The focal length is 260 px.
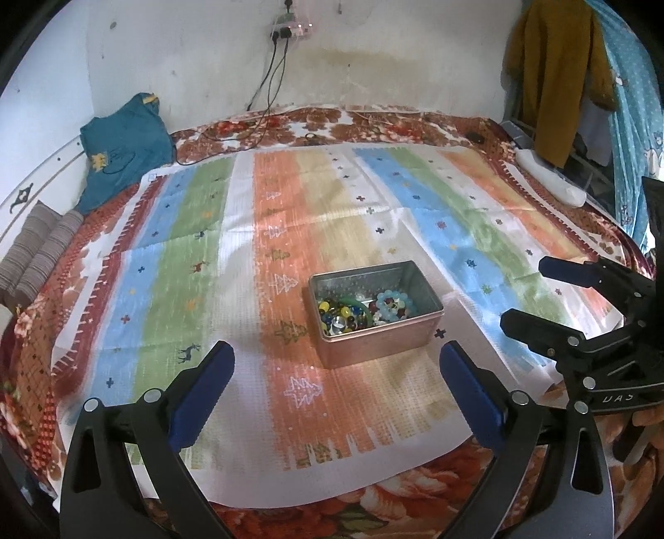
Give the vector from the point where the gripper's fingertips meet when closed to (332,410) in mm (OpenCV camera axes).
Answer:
(-4, 110, 111)

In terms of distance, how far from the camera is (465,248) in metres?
0.45

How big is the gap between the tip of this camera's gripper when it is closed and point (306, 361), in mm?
175

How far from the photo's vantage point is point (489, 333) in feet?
1.01

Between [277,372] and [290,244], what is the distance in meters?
0.23

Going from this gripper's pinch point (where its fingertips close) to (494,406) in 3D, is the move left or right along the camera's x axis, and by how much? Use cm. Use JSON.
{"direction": "right", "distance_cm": 5.0}

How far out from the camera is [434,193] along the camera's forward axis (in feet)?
1.94

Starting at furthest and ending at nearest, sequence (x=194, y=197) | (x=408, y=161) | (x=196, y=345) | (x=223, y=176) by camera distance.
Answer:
1. (x=408, y=161)
2. (x=223, y=176)
3. (x=194, y=197)
4. (x=196, y=345)

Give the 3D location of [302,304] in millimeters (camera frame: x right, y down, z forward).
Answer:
(-46, 43, 346)

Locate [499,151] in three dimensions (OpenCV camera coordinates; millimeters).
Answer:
(734, -552, 885)

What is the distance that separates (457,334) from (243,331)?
0.28m

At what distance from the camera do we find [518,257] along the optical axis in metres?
0.44

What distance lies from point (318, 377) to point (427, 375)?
0.423 feet

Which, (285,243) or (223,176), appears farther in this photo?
(223,176)

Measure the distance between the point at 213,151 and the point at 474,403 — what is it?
0.95 m

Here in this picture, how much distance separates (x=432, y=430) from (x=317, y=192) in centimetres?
50.5

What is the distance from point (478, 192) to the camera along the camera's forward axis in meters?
0.63

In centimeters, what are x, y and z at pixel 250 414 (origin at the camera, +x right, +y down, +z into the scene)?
(-9.1, 14.9, 22.8)

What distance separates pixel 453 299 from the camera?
0.34 m

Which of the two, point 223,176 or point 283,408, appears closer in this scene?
point 283,408

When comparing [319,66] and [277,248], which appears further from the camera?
[319,66]

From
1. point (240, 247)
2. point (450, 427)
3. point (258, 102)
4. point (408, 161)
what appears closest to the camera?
point (450, 427)

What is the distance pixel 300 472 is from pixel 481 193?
0.76m

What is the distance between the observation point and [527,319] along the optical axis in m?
0.11

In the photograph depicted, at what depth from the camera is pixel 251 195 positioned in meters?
0.54

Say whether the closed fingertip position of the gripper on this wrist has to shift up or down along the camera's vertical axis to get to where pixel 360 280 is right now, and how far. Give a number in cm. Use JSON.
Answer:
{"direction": "up", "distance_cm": 2.6}

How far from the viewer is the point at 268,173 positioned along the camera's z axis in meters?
0.61
